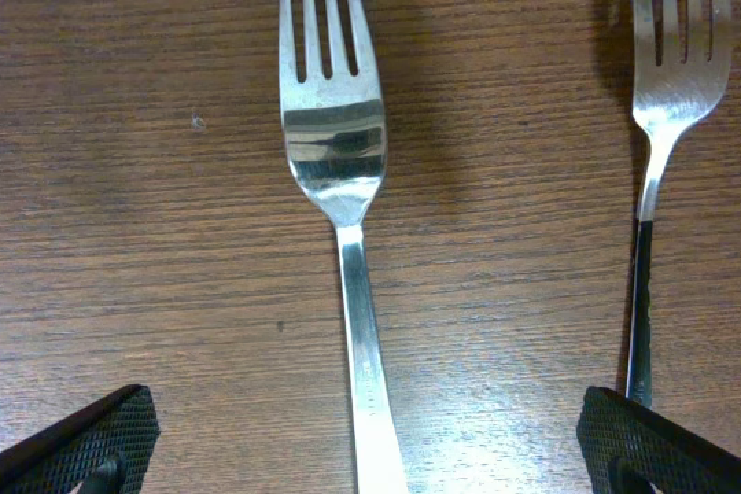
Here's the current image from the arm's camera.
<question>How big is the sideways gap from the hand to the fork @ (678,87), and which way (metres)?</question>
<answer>right: 0.084 metres</answer>
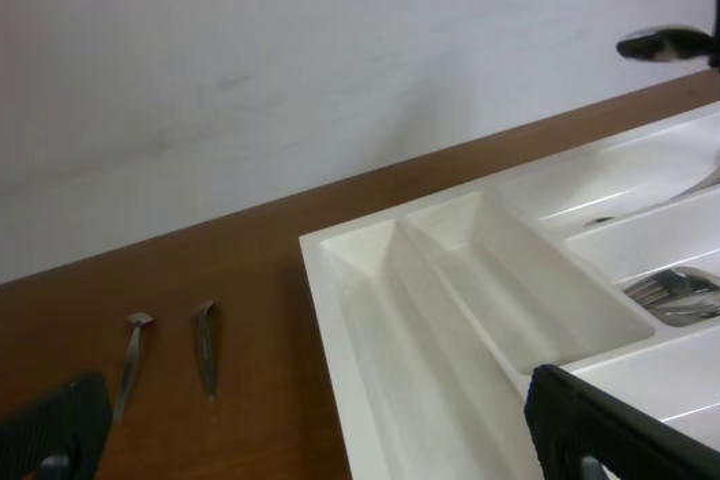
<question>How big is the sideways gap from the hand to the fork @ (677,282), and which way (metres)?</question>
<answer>right: 0.240 metres</answer>
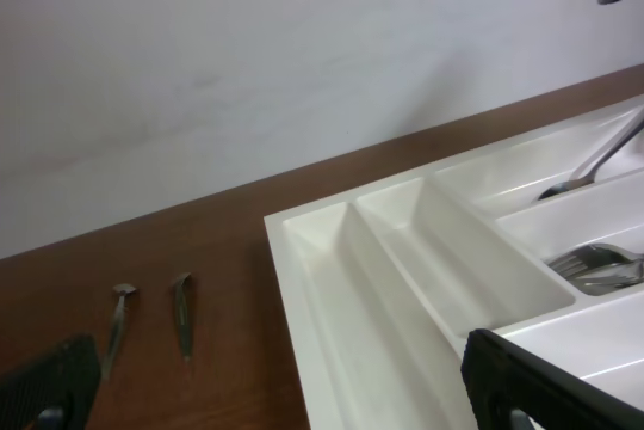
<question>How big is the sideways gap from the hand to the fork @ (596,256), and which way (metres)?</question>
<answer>right: 0.242 metres</answer>
